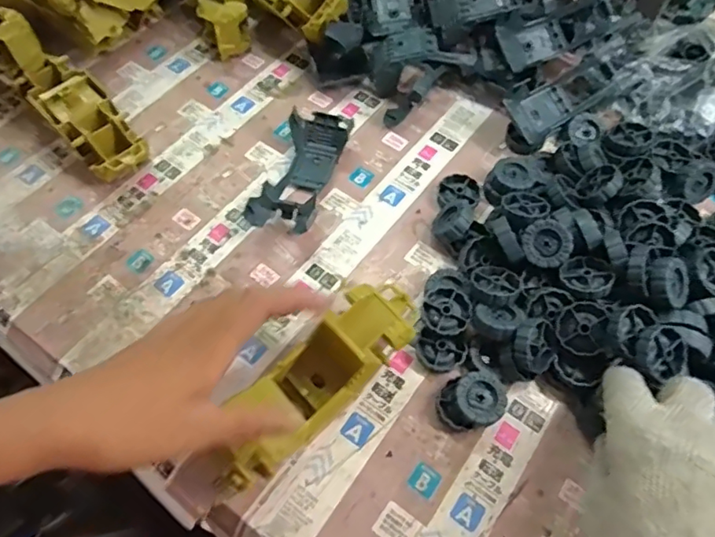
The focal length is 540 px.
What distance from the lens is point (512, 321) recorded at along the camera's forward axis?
0.412m

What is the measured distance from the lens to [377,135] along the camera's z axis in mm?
538

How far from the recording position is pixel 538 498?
1.264 ft

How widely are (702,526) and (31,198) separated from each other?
1.875ft

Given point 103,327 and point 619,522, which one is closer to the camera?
point 619,522

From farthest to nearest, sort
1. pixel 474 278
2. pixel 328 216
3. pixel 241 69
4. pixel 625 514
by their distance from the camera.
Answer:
pixel 241 69 → pixel 328 216 → pixel 474 278 → pixel 625 514

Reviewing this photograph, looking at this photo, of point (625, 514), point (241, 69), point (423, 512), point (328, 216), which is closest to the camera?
point (625, 514)

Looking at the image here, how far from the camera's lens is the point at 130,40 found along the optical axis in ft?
2.011

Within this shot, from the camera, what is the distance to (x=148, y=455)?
0.289 meters

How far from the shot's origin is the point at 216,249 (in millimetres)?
475

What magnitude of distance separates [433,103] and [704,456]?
0.398 metres

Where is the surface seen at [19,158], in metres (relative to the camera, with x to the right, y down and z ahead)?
(-0.332, -0.108, 0.530)

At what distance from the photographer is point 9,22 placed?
50.5 cm

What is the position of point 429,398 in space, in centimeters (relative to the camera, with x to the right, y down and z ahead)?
(5.5, 10.0, 41.3)

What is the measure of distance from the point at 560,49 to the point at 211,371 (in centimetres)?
46.7

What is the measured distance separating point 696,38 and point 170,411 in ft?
1.977

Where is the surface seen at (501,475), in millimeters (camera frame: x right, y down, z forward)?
(104, 150, 391)

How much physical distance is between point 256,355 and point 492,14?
383 mm

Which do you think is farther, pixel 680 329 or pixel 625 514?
pixel 680 329

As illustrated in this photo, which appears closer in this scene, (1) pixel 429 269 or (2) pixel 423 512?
(2) pixel 423 512

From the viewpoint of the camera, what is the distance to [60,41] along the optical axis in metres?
0.593

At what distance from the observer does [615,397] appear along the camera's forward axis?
0.352 meters

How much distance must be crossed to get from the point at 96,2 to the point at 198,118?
6.41 inches
